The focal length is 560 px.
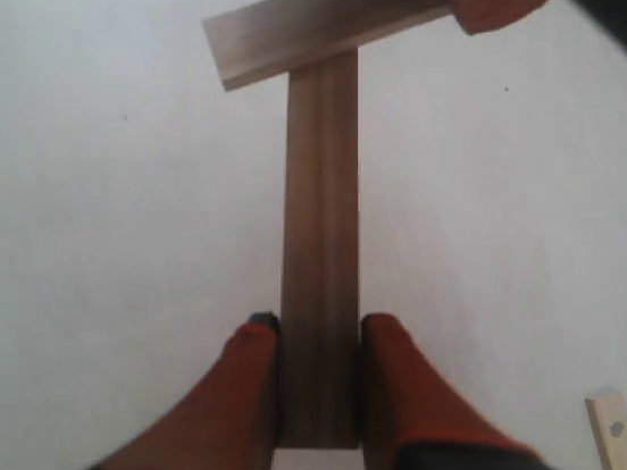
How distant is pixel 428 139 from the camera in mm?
285

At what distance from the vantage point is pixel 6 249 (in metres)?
0.23

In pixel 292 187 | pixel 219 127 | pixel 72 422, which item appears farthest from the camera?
pixel 219 127

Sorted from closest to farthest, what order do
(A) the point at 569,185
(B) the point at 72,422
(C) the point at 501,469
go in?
1. (C) the point at 501,469
2. (B) the point at 72,422
3. (A) the point at 569,185

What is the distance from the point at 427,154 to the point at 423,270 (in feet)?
0.20

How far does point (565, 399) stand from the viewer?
293mm

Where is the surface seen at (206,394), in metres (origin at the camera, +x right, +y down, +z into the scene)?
(-0.016, 0.024, 0.086)

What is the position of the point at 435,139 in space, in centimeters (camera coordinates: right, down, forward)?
(6.3, -5.0, 28.6)

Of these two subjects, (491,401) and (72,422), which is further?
(491,401)

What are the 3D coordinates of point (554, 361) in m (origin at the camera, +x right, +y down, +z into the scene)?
(0.125, 0.065, 0.293)

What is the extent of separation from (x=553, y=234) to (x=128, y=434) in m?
0.23

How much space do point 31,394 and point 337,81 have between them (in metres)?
0.18

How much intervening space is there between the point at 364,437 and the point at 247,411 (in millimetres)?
17

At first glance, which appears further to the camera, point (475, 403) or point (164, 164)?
point (475, 403)

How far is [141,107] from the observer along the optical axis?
0.809 ft

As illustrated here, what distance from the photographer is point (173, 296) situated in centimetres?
24.3

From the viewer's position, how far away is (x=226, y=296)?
0.25 metres

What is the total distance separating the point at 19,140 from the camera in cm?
23.2

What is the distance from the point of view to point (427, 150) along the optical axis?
0.933 ft

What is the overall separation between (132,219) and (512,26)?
8.98 inches

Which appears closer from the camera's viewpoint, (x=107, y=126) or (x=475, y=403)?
(x=107, y=126)

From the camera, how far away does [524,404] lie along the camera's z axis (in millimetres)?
286
